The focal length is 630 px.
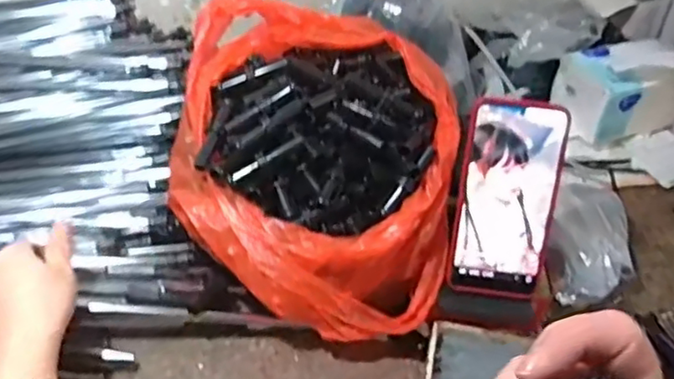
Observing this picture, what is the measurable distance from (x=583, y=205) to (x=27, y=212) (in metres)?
0.54

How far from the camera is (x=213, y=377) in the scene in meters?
0.54

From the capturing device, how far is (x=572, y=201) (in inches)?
23.97

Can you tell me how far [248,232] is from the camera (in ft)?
1.70

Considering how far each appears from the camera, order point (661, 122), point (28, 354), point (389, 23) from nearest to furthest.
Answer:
point (28, 354) < point (389, 23) < point (661, 122)

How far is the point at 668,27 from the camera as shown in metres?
0.81

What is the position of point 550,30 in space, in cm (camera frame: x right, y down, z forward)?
(25.5, -19.0, 75.2)

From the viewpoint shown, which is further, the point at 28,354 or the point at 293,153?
the point at 293,153

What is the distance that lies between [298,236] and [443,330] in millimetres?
150

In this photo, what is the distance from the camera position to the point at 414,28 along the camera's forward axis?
72.9 cm

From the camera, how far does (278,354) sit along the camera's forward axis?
561 millimetres

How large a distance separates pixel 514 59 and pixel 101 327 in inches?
22.04

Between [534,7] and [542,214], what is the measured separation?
14.85 inches

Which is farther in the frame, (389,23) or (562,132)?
(389,23)

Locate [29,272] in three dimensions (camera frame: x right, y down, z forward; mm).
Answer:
(-216, 59, 443)

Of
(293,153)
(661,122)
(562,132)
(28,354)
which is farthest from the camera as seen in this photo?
(661,122)

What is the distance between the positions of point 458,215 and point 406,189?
0.05 metres

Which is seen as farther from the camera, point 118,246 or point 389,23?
point 389,23

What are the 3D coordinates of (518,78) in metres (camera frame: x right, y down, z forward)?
(0.231, -0.142, 0.803)

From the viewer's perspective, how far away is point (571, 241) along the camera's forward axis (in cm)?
57.6

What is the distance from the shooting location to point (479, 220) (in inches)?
20.79

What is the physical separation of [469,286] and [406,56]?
0.21 m

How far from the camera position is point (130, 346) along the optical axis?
1.826 feet
